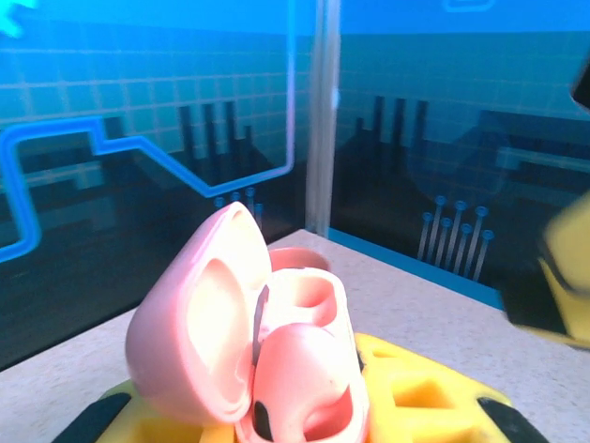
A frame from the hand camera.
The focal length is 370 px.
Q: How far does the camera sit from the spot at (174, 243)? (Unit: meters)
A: 0.611 meters
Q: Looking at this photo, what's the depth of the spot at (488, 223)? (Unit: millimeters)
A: 622 millimeters
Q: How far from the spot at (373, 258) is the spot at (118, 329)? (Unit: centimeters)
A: 49.1 centimeters
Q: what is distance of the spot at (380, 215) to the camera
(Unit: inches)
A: 30.3 inches
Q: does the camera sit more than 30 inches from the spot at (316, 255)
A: no
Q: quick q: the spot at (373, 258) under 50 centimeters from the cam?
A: no
